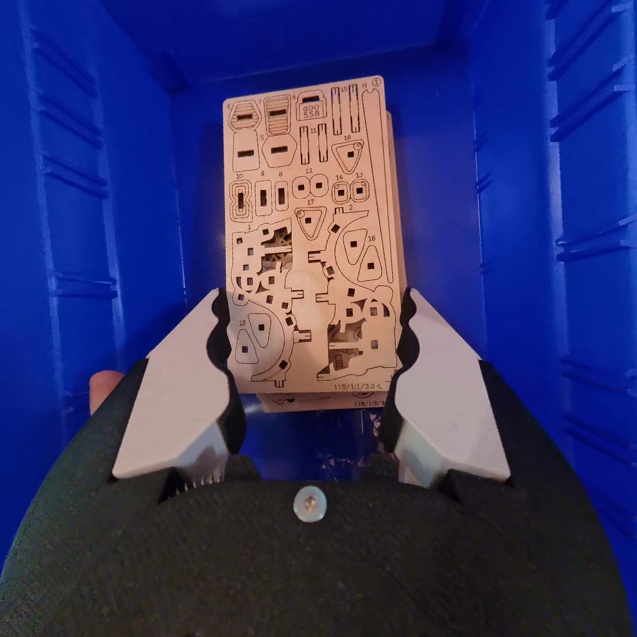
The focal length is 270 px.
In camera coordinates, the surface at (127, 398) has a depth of 74mm.
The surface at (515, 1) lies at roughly 121mm from the camera.
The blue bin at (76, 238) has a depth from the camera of 114mm.
